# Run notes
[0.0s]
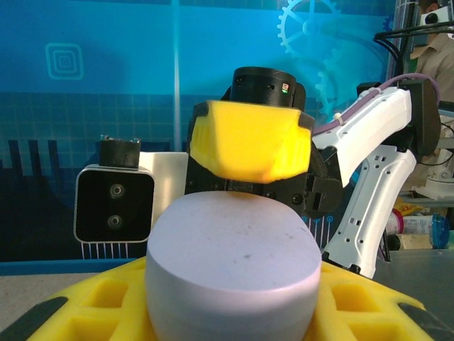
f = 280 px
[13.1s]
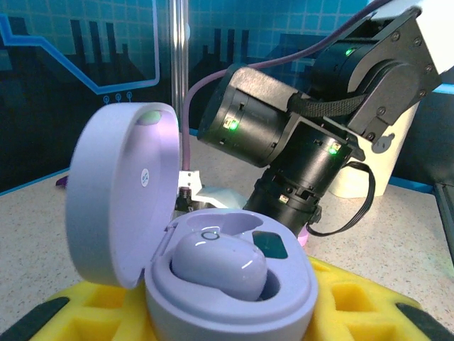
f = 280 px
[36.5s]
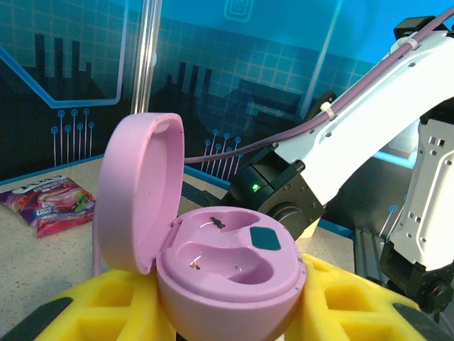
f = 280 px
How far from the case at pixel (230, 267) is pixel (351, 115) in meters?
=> 0.209m
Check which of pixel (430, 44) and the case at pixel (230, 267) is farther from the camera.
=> pixel (430, 44)
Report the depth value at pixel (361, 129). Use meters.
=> 0.240m
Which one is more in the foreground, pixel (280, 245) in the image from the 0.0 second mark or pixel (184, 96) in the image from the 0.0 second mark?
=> pixel (280, 245) in the image from the 0.0 second mark
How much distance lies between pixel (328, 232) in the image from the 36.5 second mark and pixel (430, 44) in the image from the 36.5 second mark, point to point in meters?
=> 0.525m
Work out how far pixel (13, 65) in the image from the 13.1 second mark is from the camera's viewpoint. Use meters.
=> 0.498m
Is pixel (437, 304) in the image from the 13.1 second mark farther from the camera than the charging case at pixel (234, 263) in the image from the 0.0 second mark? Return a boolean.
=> true
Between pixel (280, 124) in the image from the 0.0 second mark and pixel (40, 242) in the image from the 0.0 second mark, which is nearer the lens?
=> pixel (280, 124) in the image from the 0.0 second mark
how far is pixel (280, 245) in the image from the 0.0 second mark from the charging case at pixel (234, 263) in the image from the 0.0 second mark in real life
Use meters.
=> 0.013m
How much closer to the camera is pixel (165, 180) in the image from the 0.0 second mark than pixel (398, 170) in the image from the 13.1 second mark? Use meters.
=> 0.494m
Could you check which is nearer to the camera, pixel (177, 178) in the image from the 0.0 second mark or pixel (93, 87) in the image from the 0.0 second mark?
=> pixel (177, 178) in the image from the 0.0 second mark
